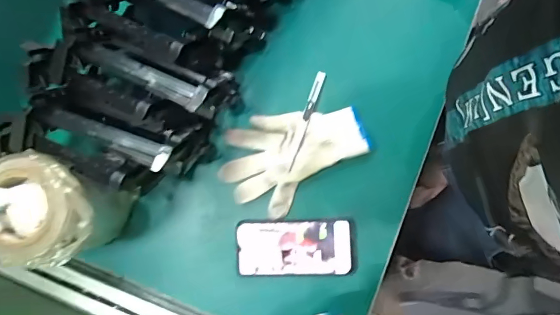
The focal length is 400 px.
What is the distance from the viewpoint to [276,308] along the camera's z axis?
0.559m

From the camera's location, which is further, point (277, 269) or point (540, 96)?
point (277, 269)

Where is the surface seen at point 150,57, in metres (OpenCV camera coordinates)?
(-0.160, -0.123, 0.497)

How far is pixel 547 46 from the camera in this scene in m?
0.276

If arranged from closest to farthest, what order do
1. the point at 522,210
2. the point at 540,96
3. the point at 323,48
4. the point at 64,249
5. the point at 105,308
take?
the point at 540,96, the point at 522,210, the point at 64,249, the point at 105,308, the point at 323,48

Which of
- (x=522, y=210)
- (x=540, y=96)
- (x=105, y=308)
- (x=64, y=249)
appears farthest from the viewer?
(x=105, y=308)

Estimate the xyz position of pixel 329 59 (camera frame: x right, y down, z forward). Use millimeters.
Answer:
(75, -149, 613)

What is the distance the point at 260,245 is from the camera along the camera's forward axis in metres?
0.561

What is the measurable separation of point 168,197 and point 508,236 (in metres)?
0.447

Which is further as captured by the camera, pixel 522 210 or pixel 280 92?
pixel 280 92

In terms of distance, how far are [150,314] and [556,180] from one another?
0.494 metres

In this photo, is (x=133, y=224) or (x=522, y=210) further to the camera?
(x=133, y=224)

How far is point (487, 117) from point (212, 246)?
0.413 m

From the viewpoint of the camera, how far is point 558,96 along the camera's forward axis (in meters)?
0.275

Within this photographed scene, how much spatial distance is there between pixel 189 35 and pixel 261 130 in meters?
0.164

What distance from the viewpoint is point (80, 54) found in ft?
1.490

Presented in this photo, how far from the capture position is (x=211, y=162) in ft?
1.943

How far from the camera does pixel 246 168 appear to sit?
1.901 feet

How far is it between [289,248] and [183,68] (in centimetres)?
28.0

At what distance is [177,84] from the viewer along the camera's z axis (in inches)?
18.38

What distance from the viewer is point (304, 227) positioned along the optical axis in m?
0.562

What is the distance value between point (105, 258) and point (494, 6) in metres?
0.670

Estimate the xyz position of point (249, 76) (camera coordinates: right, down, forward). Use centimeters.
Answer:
(-4.5, -12.1, 59.7)
